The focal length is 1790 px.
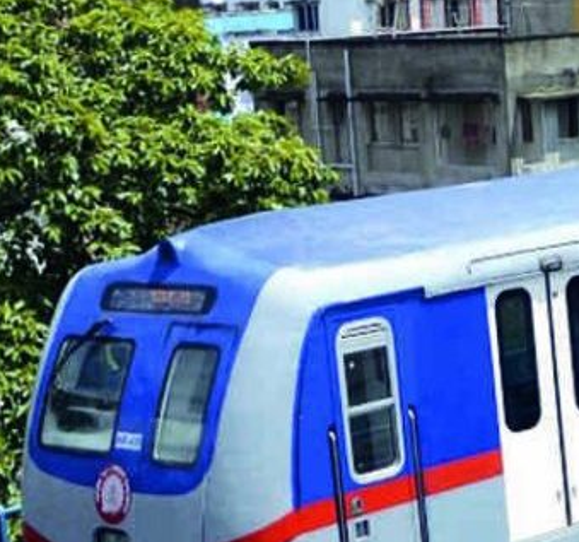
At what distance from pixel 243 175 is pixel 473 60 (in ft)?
64.9

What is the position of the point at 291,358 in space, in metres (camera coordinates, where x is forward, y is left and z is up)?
(9.03, -0.01, -0.44)

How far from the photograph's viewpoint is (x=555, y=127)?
36.2 m

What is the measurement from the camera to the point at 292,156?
56.0ft

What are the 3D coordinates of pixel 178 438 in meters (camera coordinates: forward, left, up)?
(9.21, 0.57, -0.86)

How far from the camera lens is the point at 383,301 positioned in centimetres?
945

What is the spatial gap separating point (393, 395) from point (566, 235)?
1718 mm

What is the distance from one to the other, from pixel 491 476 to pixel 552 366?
80 centimetres

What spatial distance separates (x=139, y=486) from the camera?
9.32 metres

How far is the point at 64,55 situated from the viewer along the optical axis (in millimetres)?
17411

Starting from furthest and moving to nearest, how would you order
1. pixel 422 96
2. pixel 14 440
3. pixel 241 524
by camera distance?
pixel 422 96
pixel 14 440
pixel 241 524

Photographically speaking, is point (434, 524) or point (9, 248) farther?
point (9, 248)

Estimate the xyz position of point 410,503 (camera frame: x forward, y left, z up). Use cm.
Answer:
(952, -65, -124)

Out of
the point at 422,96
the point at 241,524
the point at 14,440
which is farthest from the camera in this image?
the point at 422,96

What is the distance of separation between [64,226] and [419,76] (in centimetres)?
2205

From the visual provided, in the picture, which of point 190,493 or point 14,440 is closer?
point 190,493

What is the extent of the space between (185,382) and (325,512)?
0.99 meters

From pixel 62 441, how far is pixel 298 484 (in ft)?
5.21

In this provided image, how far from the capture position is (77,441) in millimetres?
9819

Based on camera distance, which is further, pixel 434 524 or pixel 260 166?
pixel 260 166

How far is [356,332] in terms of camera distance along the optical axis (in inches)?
367

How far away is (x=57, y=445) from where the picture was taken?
994 cm

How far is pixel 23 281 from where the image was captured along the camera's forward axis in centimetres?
1613
